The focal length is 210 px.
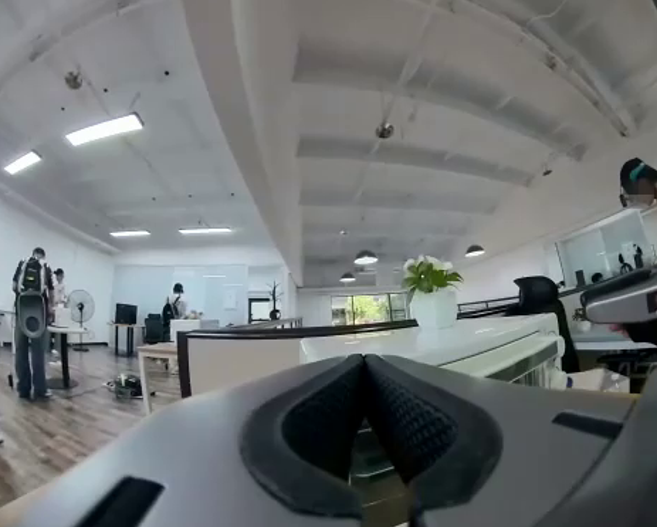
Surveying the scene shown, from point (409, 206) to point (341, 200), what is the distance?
1.657m

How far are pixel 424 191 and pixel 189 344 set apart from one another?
503.1cm

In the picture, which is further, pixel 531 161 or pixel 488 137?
pixel 531 161

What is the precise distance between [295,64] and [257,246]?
4.142m

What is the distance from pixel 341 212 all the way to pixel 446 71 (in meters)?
3.734

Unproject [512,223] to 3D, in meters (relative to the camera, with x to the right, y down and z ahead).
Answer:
(4.870, -1.030, 4.366)

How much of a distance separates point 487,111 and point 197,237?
656.1 cm

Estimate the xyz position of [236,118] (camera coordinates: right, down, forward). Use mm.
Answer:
(-565, -830, 1077)

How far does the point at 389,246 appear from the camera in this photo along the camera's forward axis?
6279 millimetres

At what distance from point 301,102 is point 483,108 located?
8.556 ft

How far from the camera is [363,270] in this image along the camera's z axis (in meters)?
6.276

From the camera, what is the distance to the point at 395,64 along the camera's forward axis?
1.798m

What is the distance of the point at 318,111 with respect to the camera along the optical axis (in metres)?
2.605

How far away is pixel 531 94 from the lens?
1.636 metres

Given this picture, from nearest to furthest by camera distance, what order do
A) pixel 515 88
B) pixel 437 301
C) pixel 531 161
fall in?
1. pixel 437 301
2. pixel 515 88
3. pixel 531 161

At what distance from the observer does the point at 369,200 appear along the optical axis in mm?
4737

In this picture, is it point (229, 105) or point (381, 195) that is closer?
point (229, 105)

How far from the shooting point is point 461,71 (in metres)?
1.684

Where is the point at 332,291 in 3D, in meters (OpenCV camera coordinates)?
(0.108, 0.784, 5.882)

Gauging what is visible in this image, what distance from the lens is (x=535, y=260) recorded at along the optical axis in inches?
156.37

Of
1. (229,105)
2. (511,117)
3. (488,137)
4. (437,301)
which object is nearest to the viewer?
(437,301)

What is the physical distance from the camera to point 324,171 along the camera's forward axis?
153.80 inches

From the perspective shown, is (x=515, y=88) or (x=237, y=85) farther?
(x=515, y=88)
